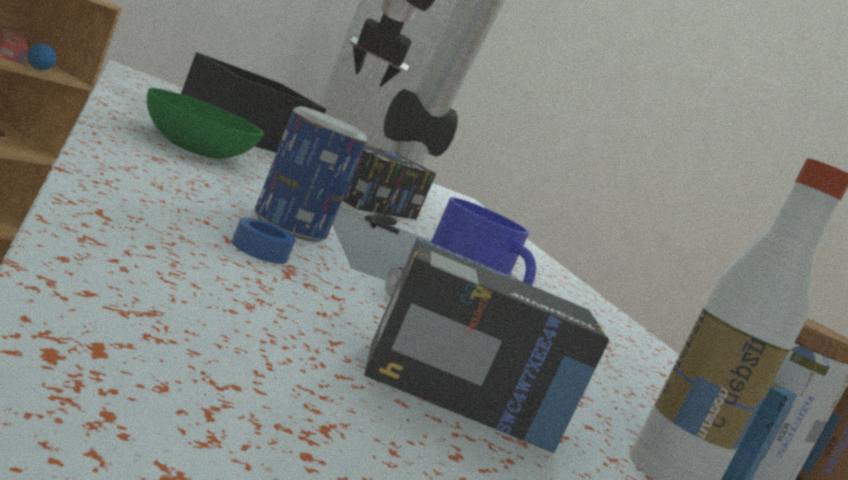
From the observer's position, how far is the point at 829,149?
3572 mm

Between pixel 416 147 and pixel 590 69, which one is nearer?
pixel 416 147

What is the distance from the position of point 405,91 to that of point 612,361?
0.663 meters

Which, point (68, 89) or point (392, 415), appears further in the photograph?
point (68, 89)

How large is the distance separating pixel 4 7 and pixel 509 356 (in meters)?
1.875

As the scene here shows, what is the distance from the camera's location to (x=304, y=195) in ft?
2.499

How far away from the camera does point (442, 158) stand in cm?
457.8

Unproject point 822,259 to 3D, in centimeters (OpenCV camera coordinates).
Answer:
(168.9, 8.3, 355.9)

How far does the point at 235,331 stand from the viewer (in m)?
0.500

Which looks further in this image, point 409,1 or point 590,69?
point 590,69

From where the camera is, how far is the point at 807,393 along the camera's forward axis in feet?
1.975

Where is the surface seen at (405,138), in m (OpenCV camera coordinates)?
(-0.030, -0.162, 1.340)

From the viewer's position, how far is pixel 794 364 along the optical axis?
60.1 cm

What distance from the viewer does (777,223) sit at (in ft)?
1.779

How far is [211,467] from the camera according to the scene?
349 mm

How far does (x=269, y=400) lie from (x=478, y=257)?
378 millimetres

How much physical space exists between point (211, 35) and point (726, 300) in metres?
3.178

